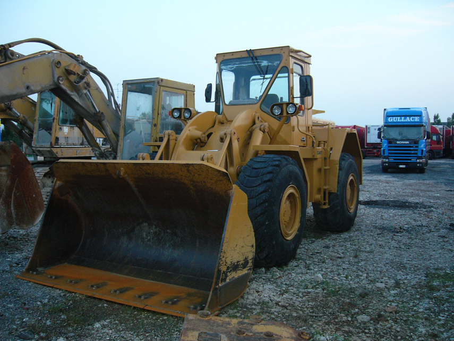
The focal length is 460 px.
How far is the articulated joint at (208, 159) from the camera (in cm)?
604.5
